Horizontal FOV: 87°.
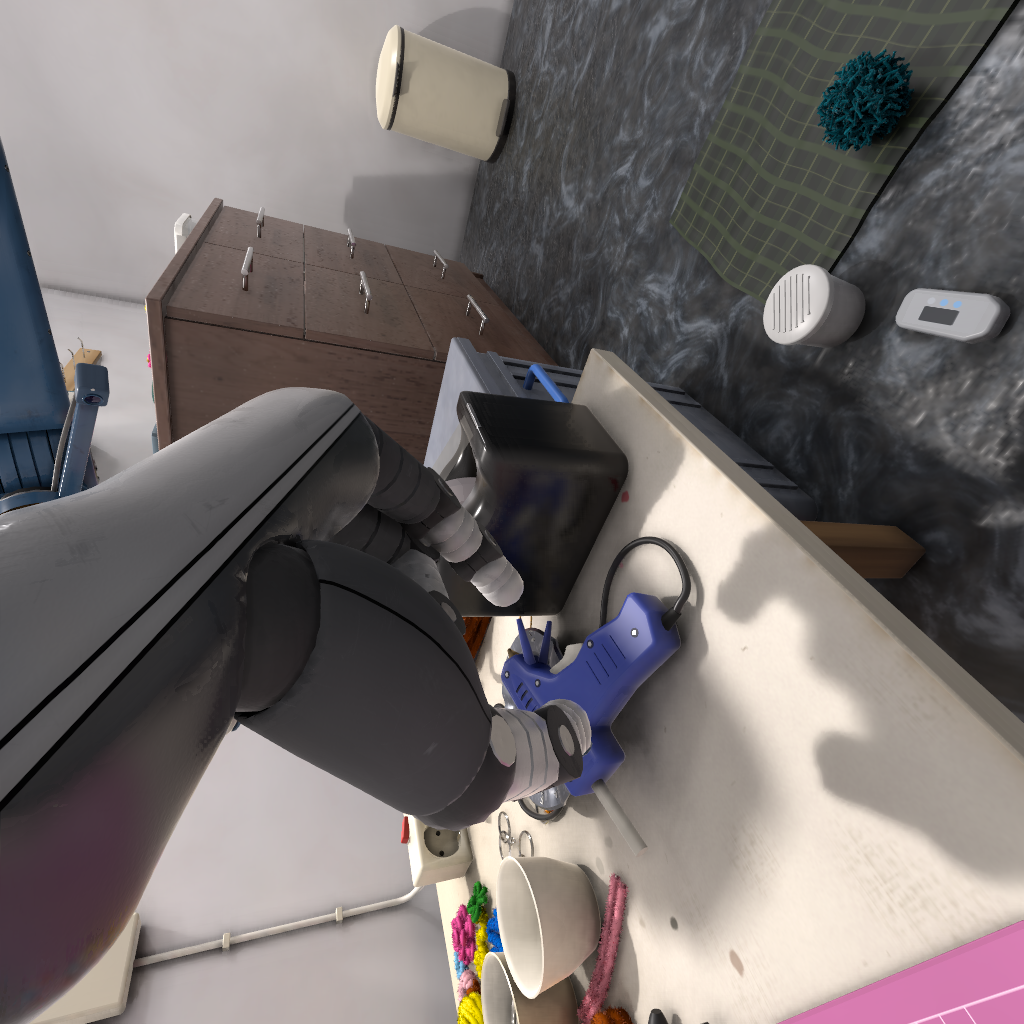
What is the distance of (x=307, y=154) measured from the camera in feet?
5.79

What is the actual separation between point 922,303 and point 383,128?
167.4cm

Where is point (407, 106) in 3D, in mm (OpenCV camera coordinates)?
(-301, -1168, 1560)

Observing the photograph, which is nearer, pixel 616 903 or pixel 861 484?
pixel 616 903

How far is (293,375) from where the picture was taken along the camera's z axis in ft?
3.24

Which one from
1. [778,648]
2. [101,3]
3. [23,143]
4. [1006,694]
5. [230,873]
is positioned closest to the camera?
[778,648]

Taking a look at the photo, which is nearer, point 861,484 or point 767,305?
point 861,484

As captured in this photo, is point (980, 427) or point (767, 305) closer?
point (980, 427)

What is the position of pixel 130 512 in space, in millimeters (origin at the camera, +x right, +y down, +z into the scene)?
(-59, 0, 84)

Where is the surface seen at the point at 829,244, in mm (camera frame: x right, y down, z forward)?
(380, -320, 648)

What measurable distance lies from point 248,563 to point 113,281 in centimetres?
229.6

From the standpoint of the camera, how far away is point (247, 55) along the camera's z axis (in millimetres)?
1585

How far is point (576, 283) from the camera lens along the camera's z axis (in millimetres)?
1226

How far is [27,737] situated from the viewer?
0.198 feet

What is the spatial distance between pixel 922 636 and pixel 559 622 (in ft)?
0.78

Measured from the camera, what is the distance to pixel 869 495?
1.948ft

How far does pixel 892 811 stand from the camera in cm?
18.1

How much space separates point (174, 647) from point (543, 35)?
190.9cm

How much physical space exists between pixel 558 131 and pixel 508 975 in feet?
5.26

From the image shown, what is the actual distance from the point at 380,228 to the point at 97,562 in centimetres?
218.3

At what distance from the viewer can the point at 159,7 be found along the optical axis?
1478 millimetres

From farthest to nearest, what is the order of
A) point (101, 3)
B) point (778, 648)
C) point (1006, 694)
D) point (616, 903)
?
1. point (101, 3)
2. point (1006, 694)
3. point (616, 903)
4. point (778, 648)

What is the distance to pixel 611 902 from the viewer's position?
0.31 metres
